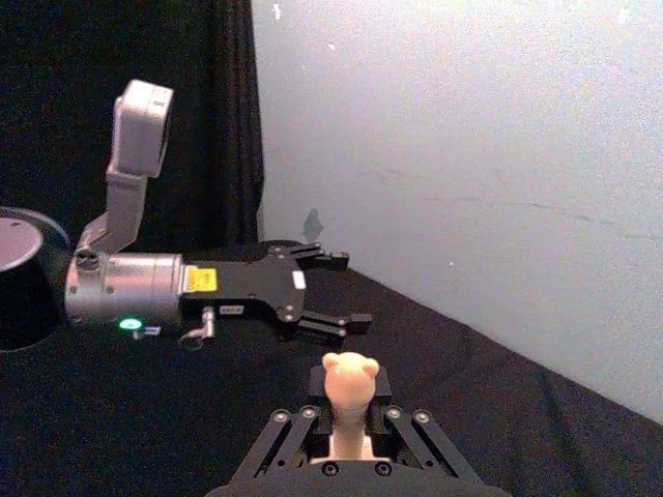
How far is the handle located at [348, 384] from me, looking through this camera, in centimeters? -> Its depth is about 13.4 centimeters.
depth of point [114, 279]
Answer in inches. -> It's about 11.4 inches away.
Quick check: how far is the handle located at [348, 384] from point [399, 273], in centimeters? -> 52.3 centimeters
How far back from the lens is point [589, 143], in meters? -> That's 0.398 meters.
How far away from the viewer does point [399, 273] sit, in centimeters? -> Depth: 64.6 centimeters.
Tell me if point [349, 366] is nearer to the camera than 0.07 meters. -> No.
